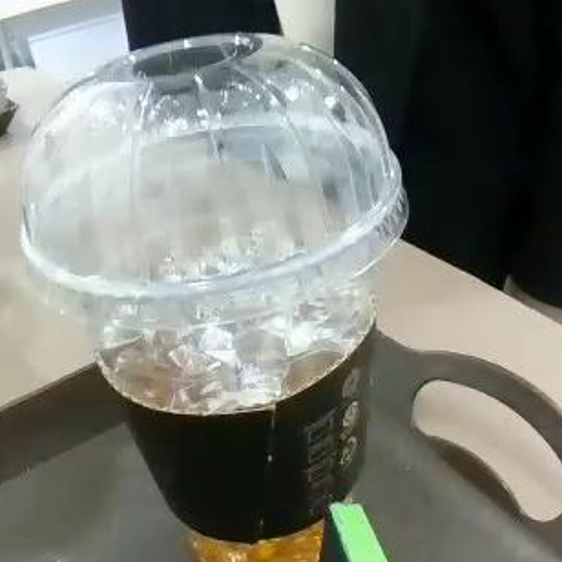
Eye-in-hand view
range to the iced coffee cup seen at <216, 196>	12 cm
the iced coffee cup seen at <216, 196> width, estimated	8 cm
